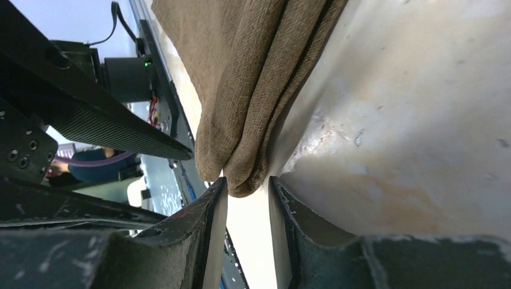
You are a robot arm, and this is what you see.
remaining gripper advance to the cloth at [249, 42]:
0.020 m
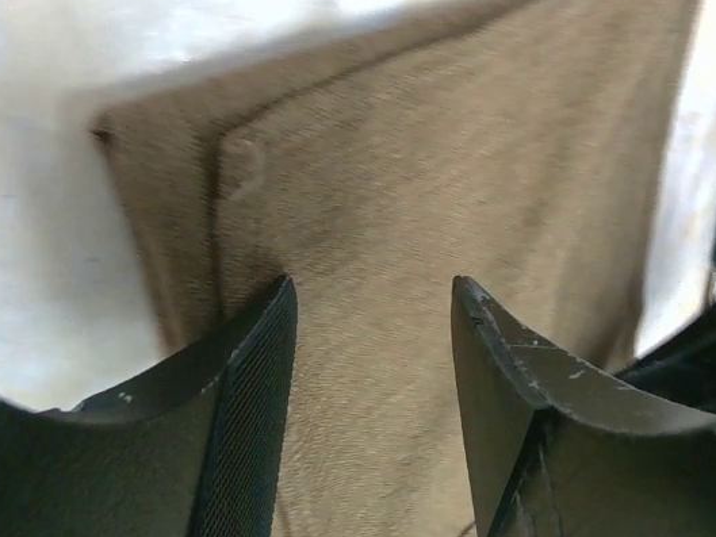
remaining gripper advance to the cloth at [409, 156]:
0.034 m
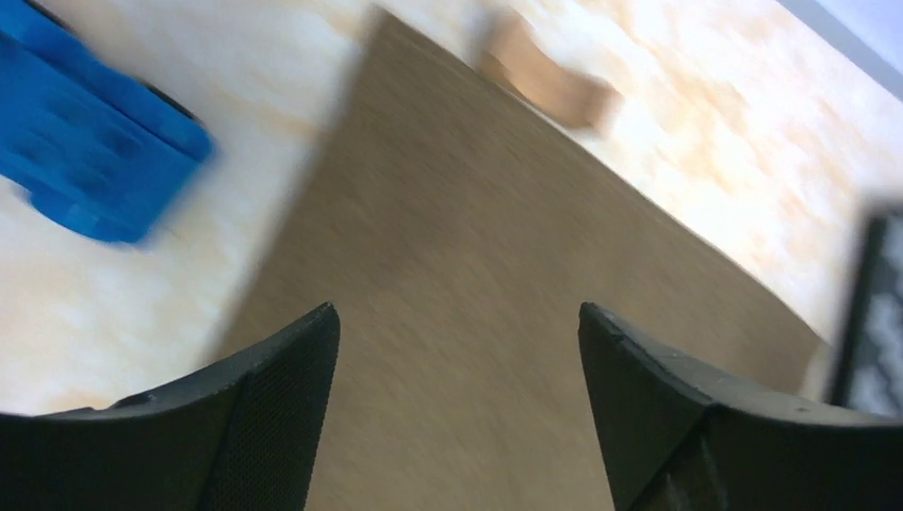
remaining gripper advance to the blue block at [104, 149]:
0.052 m
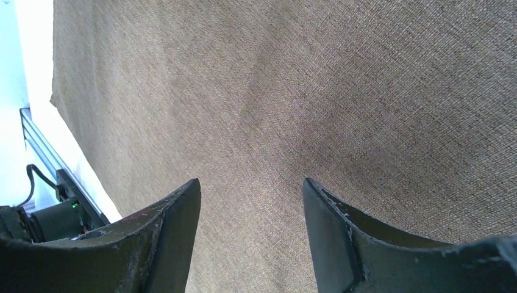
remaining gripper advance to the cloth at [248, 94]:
0.062 m
